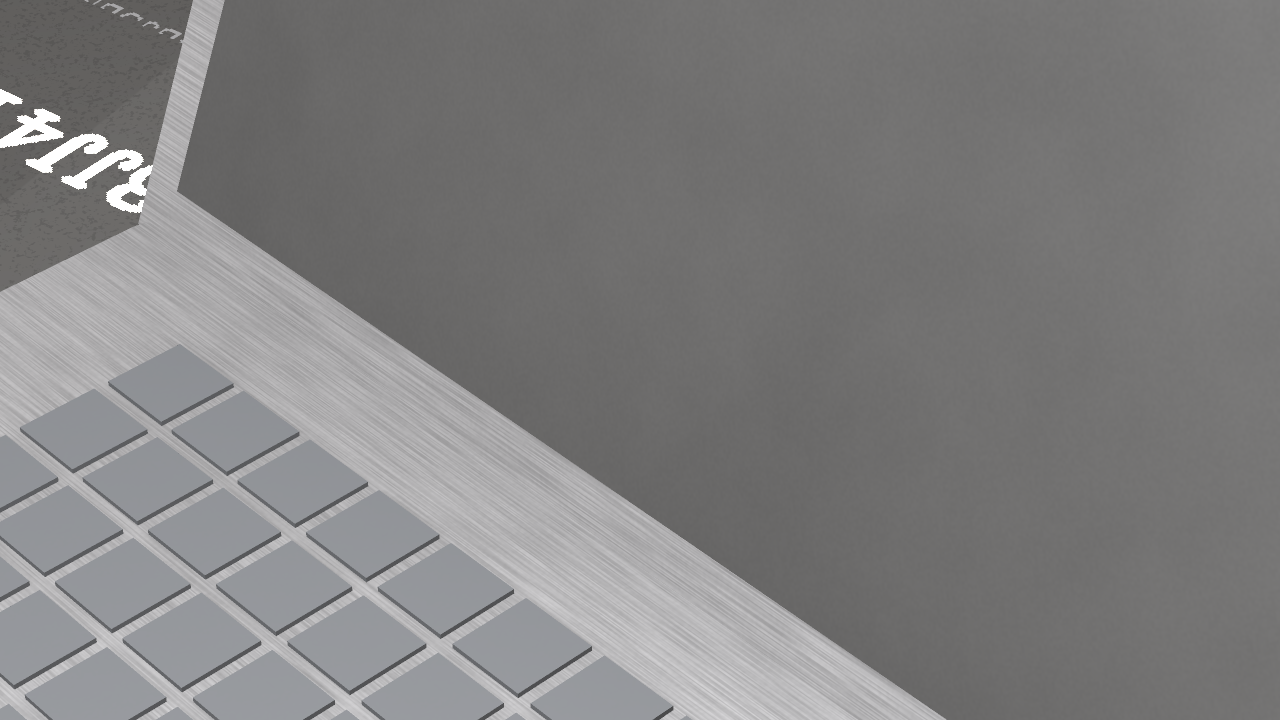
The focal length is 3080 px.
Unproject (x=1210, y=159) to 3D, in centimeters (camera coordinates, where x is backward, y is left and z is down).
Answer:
(-43.4, -8.0, -2.8)

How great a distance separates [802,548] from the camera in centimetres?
49.0

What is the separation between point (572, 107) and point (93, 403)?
0.105m

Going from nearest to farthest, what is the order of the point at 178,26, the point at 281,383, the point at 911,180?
the point at 911,180 → the point at 281,383 → the point at 178,26

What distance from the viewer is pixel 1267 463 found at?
1.417 ft

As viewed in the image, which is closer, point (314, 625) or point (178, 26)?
point (314, 625)

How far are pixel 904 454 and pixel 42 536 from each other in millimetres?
150

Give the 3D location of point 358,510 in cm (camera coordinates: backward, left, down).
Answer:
(-52.5, 4.8, 2.6)

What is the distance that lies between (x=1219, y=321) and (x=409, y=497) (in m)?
0.156

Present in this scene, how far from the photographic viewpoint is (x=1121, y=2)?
44.2 centimetres

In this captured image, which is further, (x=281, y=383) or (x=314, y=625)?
(x=281, y=383)

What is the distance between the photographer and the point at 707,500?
1.650 feet

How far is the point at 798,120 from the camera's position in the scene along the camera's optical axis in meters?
0.484

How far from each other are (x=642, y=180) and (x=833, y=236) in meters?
0.041

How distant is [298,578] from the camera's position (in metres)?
0.511

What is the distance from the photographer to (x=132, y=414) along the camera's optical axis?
0.547 meters

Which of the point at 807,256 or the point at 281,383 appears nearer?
the point at 807,256

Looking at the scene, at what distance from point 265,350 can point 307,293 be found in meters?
0.013

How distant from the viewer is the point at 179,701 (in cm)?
49.0

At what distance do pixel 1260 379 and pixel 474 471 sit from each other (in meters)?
0.156

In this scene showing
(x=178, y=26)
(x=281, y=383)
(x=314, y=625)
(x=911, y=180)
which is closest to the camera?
(x=911, y=180)

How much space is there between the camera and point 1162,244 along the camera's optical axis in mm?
441

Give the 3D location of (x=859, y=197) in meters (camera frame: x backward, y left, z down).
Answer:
(-0.477, -0.034, -0.025)
